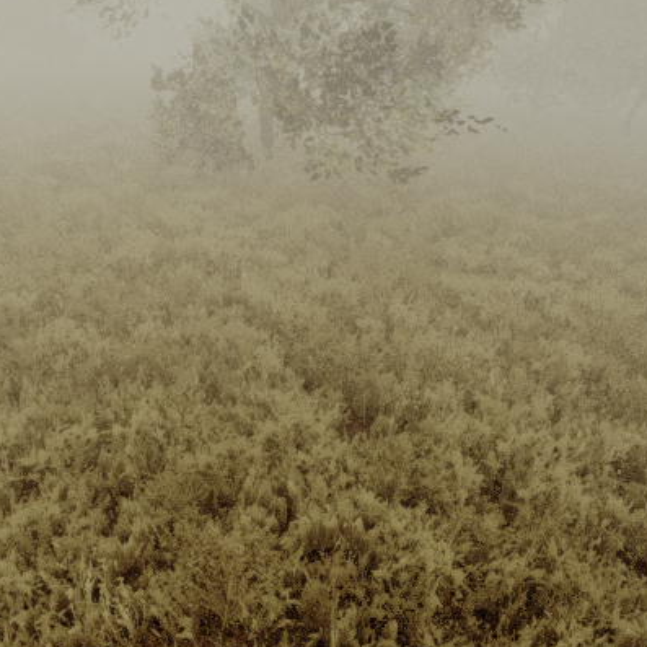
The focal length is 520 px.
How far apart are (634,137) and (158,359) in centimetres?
2904

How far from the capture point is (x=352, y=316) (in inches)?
274

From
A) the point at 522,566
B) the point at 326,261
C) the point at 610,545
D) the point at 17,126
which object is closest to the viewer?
the point at 522,566

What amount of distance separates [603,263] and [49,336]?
8.69 m

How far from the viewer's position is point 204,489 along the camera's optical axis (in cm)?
413

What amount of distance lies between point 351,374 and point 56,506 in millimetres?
2928

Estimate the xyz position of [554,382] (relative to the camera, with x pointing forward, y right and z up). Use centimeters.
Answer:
(619, 261, -68)

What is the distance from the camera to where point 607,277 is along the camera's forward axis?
9.25m

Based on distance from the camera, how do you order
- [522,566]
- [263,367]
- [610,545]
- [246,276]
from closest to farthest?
1. [522,566]
2. [610,545]
3. [263,367]
4. [246,276]

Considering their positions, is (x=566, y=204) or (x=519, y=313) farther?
(x=566, y=204)

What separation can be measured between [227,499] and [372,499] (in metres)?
1.19

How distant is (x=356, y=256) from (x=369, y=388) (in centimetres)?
370

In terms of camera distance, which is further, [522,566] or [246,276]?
[246,276]

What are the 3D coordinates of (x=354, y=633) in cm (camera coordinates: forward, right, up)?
(308, 17, -186)

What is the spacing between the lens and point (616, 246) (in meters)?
11.0

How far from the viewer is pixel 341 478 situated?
4.19 meters

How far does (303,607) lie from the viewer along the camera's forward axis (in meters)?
3.38

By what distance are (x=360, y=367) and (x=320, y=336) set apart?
0.56 m

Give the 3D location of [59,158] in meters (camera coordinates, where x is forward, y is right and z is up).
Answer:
(12.96, -6.79, 4.20)

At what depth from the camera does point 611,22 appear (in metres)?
25.8

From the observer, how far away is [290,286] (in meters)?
7.67

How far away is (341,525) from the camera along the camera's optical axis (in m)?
3.94

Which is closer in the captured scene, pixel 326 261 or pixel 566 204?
pixel 326 261
